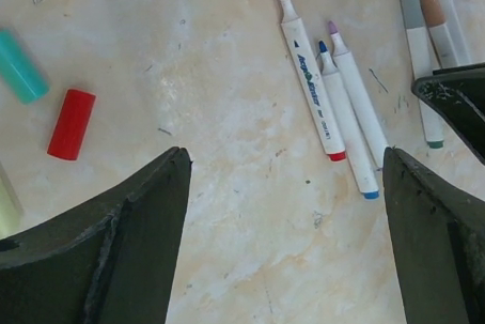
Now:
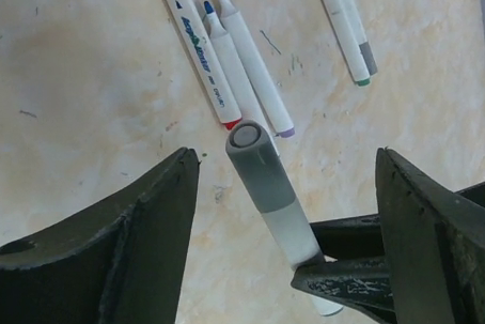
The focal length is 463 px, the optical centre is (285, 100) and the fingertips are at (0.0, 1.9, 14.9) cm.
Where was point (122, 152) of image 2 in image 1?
[236, 171]
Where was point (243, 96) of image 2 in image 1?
[347, 130]
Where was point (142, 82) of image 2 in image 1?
[259, 111]
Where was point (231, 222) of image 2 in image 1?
[327, 248]
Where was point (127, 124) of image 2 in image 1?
[243, 147]
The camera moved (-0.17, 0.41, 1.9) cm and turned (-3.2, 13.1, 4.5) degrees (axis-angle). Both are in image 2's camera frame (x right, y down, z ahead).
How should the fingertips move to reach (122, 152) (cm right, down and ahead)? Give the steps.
Match in image 1: (236, 171)
Lens distortion: small
With the camera's turn undone = (236, 171) rotated by (3.2, -13.1, -4.5) degrees = (130, 156)
Parallax in x = 130 - 122 = 8 px, too small to triangulate
Depth ≈ 22.8 cm
Right of the camera = (x - centre x) × depth / focal length = (122 - 285) × 22.8 / 463 = -8.0 cm
Down from the camera = (y - centre y) × depth / focal length = (152 - 100) × 22.8 / 463 = 2.6 cm
Offset = (right, down, depth) - fingertips = (-8.0, 2.6, 22.8) - (0.0, 1.9, 14.9) = (-8.0, 0.7, 7.9) cm
Between the fingers? no
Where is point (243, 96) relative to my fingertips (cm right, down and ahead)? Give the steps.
Match in image 1: (347, 130)
Lens distortion: small
With the camera's turn undone = (347, 130) rotated by (3.2, -13.1, -4.5) degrees = (242, 103)
Parallax in y = 103 - 96 = 7 px, too small to triangulate
Depth ≈ 27.5 cm
Right of the camera = (x - centre x) × depth / focal length = (243 - 285) × 27.5 / 463 = -2.5 cm
Down from the camera = (y - centre y) × depth / focal length = (96 - 100) × 27.5 / 463 = -0.2 cm
Offset = (right, down, depth) - fingertips = (-2.5, -0.2, 27.5) - (0.0, 1.9, 14.9) = (-2.5, -2.1, 12.6) cm
Between the fingers? no
